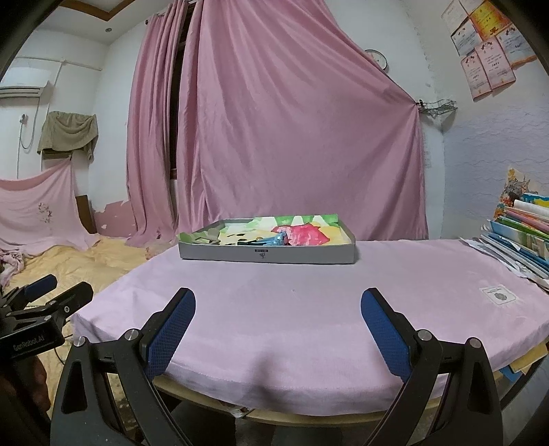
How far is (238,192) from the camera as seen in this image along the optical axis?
1.19m

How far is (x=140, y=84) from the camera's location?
1.26 m

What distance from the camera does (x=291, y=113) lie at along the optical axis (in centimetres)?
111.7

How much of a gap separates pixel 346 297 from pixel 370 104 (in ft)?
4.01

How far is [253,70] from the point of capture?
107.8cm

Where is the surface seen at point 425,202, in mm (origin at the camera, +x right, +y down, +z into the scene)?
(944, -186, 1086)

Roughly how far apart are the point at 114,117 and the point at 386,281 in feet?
8.38

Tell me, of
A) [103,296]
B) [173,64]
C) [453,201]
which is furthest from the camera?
[173,64]

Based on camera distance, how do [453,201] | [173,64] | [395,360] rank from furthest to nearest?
[173,64] → [453,201] → [395,360]

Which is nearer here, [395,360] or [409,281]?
[395,360]

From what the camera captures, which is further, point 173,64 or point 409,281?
point 173,64

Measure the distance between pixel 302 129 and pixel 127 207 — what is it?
5.637 feet

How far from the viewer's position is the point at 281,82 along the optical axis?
1.07 metres

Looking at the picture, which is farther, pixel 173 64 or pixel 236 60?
pixel 173 64

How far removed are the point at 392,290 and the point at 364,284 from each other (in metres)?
0.04

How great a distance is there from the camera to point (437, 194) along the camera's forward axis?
3.636ft

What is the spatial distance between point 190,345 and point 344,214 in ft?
3.67

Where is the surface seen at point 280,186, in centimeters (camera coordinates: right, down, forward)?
(2.7, -26.0, 119.0)

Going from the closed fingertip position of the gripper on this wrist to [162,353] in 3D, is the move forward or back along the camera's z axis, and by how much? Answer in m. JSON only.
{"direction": "back", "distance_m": 0.062}

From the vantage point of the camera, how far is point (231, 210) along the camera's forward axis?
3.886 ft

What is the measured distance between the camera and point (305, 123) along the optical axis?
1.11 metres

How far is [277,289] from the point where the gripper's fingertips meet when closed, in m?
0.16

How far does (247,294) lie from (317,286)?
9.7 cm

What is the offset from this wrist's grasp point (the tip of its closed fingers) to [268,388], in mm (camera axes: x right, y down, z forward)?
(-7, 84, 1)

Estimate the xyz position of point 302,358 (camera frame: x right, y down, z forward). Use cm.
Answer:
(2.3, 11.0, 15.9)

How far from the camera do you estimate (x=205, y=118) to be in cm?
112.1

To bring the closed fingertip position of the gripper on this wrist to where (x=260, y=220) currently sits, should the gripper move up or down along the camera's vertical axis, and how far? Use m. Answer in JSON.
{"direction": "up", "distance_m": 0.069}
